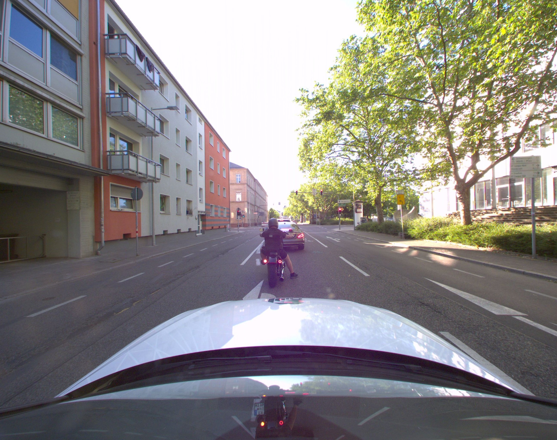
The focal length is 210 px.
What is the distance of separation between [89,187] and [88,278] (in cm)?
525

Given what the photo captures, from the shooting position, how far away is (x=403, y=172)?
68.8 ft

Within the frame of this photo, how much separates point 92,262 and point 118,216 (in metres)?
3.18

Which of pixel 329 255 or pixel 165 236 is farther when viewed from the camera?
pixel 165 236

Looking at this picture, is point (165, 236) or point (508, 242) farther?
point (165, 236)

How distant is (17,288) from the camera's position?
524 cm

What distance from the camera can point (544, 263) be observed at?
6427mm

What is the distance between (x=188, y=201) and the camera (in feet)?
62.5

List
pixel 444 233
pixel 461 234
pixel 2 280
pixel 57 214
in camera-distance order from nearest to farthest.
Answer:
1. pixel 2 280
2. pixel 57 214
3. pixel 461 234
4. pixel 444 233

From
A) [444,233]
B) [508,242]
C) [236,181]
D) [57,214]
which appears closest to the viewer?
[508,242]

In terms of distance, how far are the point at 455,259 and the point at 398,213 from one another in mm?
11160

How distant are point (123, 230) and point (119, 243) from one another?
0.69 metres

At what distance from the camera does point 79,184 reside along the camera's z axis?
886cm

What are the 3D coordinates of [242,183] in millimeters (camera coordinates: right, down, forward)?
(-9390, -8093, 48586)

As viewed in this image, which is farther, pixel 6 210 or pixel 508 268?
pixel 6 210

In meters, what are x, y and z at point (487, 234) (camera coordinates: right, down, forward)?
(9.02, 0.68, 9.18)

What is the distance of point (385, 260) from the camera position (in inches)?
305

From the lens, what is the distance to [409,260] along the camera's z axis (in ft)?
25.1

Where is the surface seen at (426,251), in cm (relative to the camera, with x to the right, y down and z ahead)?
(693, 155, 1005)

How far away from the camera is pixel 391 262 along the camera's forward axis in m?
7.43

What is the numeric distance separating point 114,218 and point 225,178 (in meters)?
20.4

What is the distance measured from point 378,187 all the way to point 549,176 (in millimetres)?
14289

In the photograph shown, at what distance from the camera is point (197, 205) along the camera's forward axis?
65.9 ft
